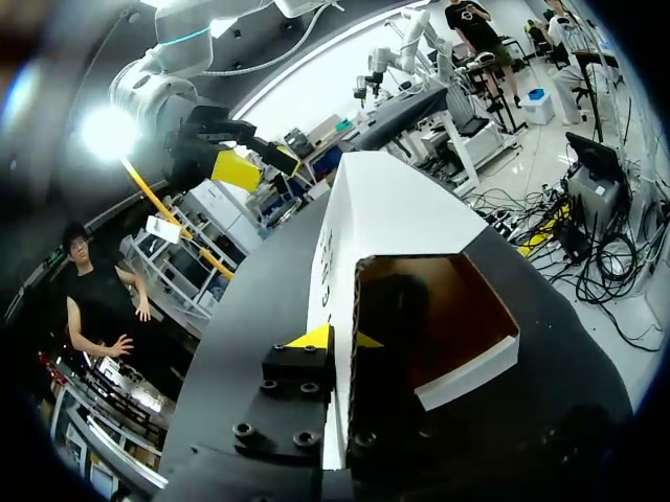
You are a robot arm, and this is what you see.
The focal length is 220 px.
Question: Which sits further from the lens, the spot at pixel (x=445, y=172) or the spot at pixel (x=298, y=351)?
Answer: The spot at pixel (x=445, y=172).

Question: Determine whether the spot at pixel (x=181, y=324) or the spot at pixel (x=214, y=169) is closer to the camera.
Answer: The spot at pixel (x=214, y=169).

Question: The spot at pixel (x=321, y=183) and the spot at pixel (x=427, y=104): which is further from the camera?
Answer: The spot at pixel (x=321, y=183).

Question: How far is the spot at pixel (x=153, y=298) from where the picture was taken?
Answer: 239 cm.

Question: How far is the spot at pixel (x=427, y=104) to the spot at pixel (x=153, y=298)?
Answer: 390 cm.

